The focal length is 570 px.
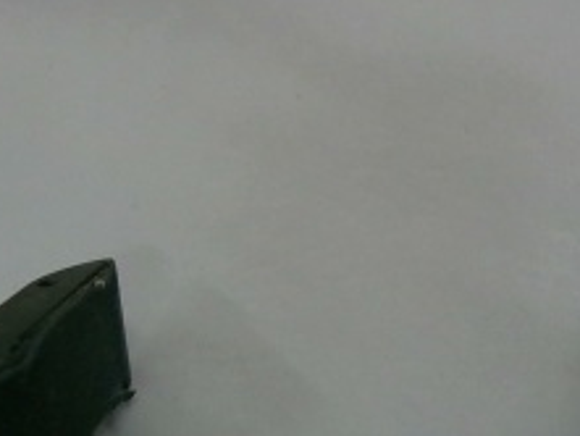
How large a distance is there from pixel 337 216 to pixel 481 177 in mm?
33

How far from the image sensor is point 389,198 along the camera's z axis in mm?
121

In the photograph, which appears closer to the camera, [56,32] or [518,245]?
[518,245]

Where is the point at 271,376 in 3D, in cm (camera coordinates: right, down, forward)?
(-0.3, 2.9, 10.5)

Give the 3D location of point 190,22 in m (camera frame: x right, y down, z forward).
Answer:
(-0.025, -0.049, 0.150)

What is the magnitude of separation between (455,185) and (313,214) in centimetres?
3.1

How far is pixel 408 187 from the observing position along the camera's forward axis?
12.2 cm

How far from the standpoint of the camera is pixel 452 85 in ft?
0.44

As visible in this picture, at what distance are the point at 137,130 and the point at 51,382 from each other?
7.6 centimetres

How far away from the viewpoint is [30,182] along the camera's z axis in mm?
130

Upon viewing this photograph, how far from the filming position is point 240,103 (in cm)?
13.6

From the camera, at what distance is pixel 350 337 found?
4.23 inches

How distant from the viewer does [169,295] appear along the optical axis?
115 mm

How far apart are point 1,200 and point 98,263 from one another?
5.3 centimetres

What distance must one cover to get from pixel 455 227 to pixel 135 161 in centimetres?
7.1

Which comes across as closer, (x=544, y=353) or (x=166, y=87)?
(x=544, y=353)

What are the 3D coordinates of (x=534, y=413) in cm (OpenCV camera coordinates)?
(4.4, 3.6, 9.8)

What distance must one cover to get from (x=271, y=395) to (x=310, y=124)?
61 millimetres

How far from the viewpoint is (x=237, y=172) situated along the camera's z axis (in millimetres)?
128

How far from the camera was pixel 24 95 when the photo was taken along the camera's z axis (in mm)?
142
